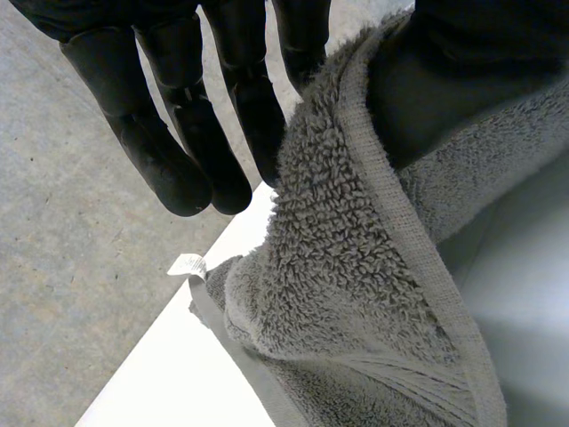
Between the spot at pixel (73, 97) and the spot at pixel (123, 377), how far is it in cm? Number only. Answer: 47
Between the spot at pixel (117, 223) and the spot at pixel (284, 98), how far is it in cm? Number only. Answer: 43
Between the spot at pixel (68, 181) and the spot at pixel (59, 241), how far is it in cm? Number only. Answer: 10
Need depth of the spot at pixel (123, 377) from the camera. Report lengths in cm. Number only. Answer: 55
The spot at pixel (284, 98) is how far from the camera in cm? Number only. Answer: 77
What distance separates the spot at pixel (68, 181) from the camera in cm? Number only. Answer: 57
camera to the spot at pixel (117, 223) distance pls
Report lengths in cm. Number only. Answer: 60
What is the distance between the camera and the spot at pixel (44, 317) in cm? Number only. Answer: 55
